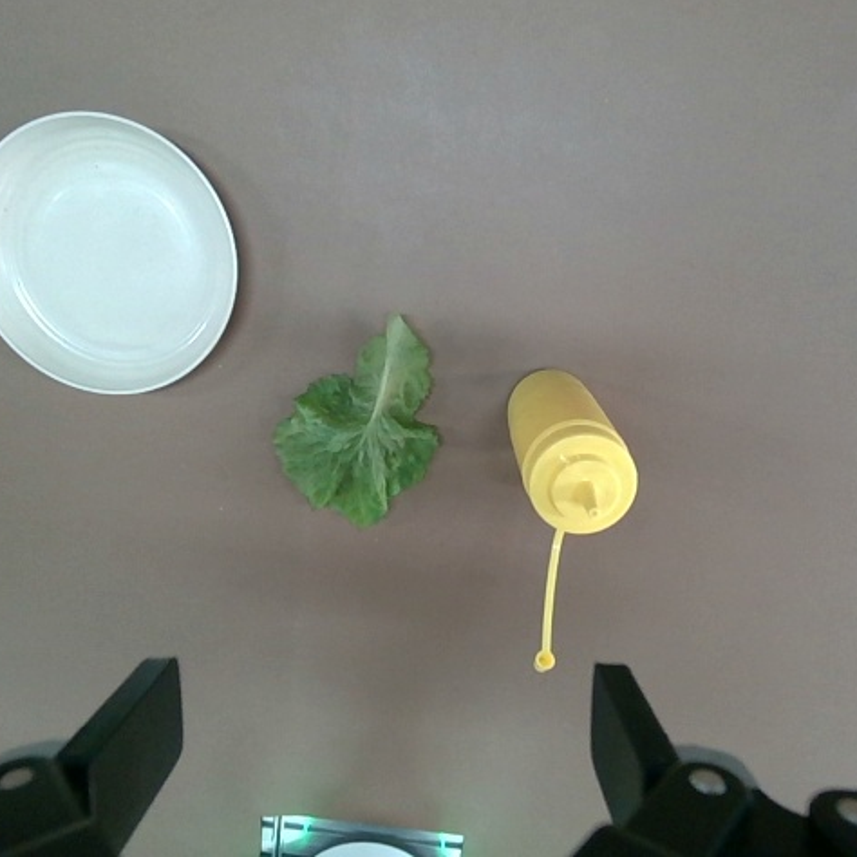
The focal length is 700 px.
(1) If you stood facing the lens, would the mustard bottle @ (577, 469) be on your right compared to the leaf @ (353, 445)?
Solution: No.
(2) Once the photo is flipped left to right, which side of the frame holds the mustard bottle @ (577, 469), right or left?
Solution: Left.
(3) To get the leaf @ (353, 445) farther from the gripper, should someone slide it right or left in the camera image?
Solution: Left.
